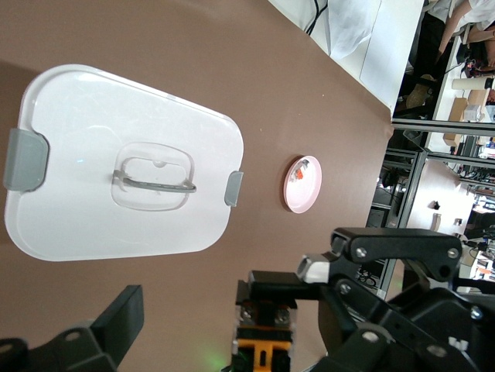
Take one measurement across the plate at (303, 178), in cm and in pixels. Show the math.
Physical size ~ 18.2 cm
Edge pixels: (295, 212), (309, 156)
Size in the image = sqrt((309 - 295)**2 + (212 - 156)**2) = 58 px
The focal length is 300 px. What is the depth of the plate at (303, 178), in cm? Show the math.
Distance from the camera = focal length * physical size / size in the image = 300 * 18.2 / 58 = 94.1 cm
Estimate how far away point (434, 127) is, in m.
1.22
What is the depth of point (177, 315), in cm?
71.8
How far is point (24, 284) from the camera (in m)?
0.48
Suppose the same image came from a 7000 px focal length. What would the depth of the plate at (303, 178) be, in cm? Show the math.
Distance from the camera = focal length * physical size / size in the image = 7000 * 18.2 / 58 = 2196.6 cm
